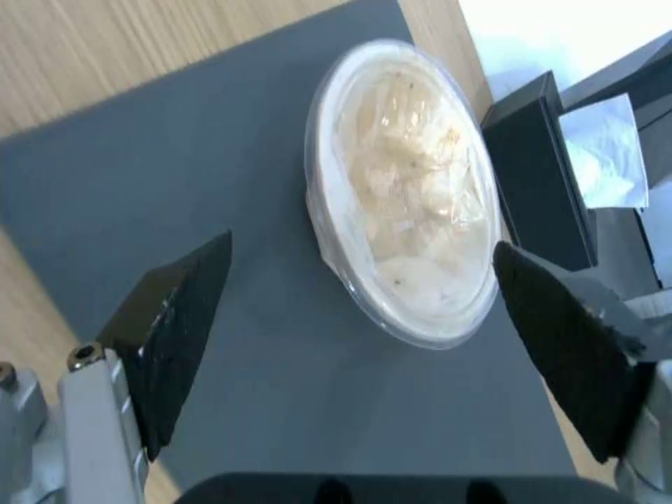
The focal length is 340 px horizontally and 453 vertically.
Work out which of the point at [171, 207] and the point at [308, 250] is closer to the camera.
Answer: point at [171, 207]
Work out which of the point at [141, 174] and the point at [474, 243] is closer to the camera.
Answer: point at [141, 174]
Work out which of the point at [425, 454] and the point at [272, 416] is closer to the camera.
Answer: point at [272, 416]
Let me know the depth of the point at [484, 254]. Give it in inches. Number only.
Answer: 10.6
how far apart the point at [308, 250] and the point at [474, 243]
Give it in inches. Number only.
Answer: 5.5
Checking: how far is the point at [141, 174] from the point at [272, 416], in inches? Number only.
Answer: 4.6
